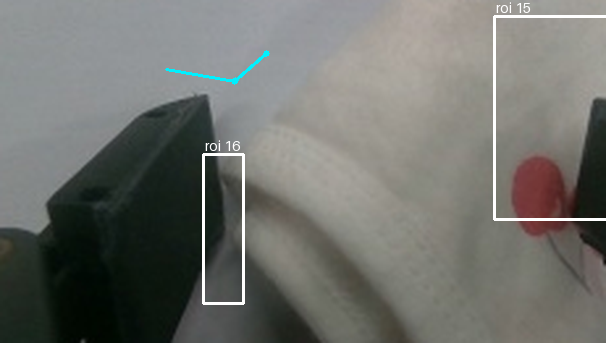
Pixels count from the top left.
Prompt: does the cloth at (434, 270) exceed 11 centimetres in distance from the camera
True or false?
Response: false

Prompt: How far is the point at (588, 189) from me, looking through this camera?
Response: 8.9 centimetres

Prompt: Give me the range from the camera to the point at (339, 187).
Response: 8.0 centimetres

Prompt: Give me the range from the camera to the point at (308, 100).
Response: 8.8 centimetres

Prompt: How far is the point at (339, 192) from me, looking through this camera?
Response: 8.0 centimetres

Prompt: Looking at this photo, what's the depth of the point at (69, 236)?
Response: 6.8 centimetres

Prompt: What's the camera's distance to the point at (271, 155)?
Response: 8.6 centimetres

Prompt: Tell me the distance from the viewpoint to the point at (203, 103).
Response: 8.9 centimetres

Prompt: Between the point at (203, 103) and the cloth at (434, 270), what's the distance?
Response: 4.3 centimetres

